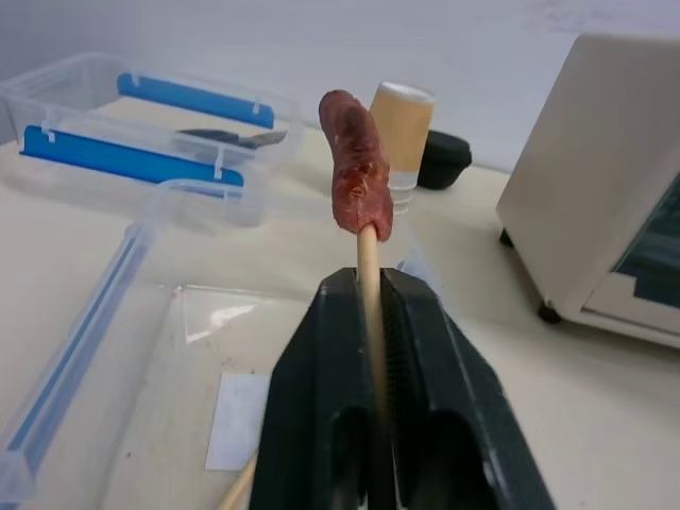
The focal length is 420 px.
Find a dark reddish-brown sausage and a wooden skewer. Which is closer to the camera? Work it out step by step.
Dark reddish-brown sausage: at (362, 201), depth ≈ 11.3 cm
Wooden skewer: at (237, 491), depth ≈ 16.2 cm
Compare the depths: 11.3 < 16.2
Answer: dark reddish-brown sausage
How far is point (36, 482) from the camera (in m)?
0.14
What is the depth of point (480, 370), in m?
0.06
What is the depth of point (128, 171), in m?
0.32
